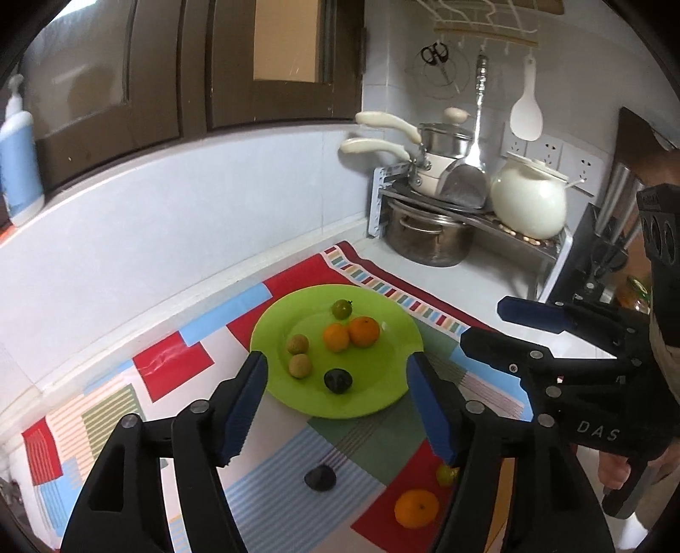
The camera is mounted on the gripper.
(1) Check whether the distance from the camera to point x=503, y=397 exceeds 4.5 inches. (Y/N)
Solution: Y
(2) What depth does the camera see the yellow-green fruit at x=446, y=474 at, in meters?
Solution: Close to 0.184 meters.
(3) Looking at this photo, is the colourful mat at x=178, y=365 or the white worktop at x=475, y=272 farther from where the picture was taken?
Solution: I'd go with the white worktop.
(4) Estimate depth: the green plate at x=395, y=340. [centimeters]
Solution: That's 33.9 centimeters.
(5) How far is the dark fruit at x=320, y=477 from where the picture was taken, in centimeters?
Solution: 18.8 centimeters, roughly.
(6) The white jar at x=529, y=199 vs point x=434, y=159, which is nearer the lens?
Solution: the white jar at x=529, y=199
